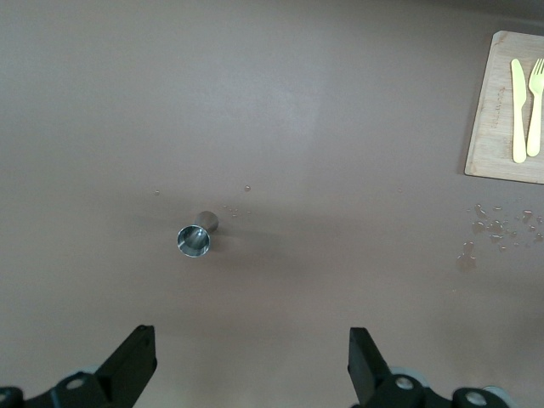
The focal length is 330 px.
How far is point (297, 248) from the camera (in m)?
0.60
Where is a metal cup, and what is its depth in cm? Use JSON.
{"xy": [193, 238], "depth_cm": 49.2}
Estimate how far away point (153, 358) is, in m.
0.16
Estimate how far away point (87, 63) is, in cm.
52.6
